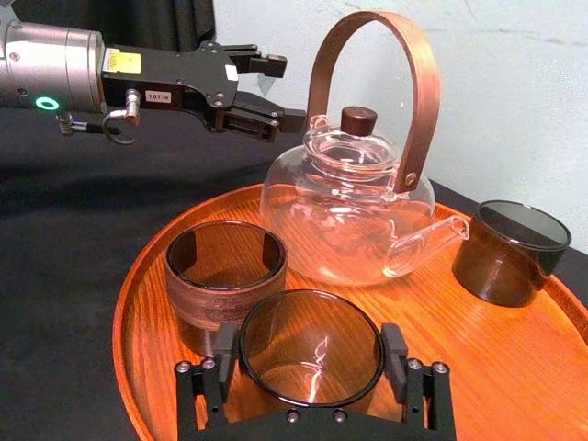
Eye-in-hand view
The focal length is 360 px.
**I need to know: is the spot at (277, 363) over 13cm from the camera? Reply YES or NO.**
YES.

**If you measured straight from the spot at (523, 223) to the spot at (449, 356) with a ruler, what would you get?**
Approximately 13.1cm.

**Depth check: is the spot at (84, 396) in front of the spot at (449, 356) from the camera's point of view? Reply YES or NO.**
YES.

**What distance is the spot at (410, 392) from the camera at?**
Approximately 14.4cm.

**More than 60cm between the camera and the spot at (118, 49)? Reply YES or NO.**
NO.

**Work out how far the spot at (523, 223) is from the camera's viewpoint.**
Approximately 28.8cm.

**i need the depth for the spot at (262, 119)**
Approximately 27.4cm.

